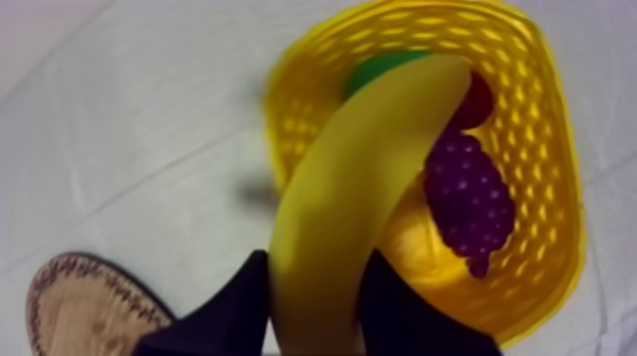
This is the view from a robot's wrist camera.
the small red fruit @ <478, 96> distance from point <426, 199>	3.4 in.
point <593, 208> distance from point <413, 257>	7.2 in.
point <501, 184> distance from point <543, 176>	1.3 in.
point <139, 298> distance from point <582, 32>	19.9 in.
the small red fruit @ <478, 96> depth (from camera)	9.7 in.
